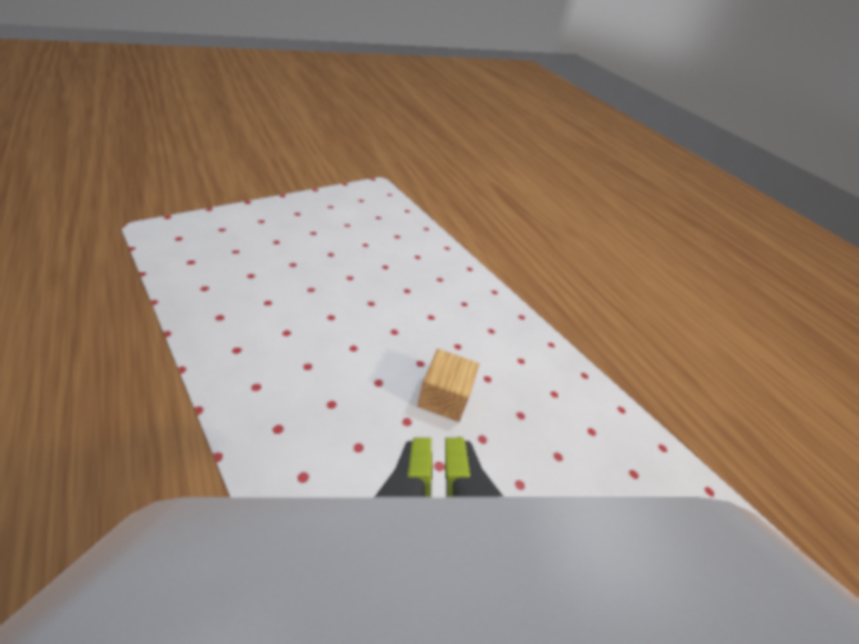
How far in the gripper's pointing direction does the block lie beyond the fingertips? [m] Just the number.
Answer:
0.101
Determine how far the end effector tips are from the point at (312, 423). [m] Just the number.
Answer:
0.124
To aim the TCP right at the point at (22, 577), is that up or down in the image?
Answer:
down
Please estimate how far the point at (71, 280) lies ahead of the gripper tips along its pointing axis. [m] Just the number.
Answer:
0.156
Work out how much the end effector should move sideways and vertically to point at the point at (71, 280). [m] Just the number. Positive means left and down.
Answer:
(+0.255, -0.049)
How far is the block displaced sideways from the gripper fingers? [m] Just the number. Count left as positive.
Answer:
-0.006
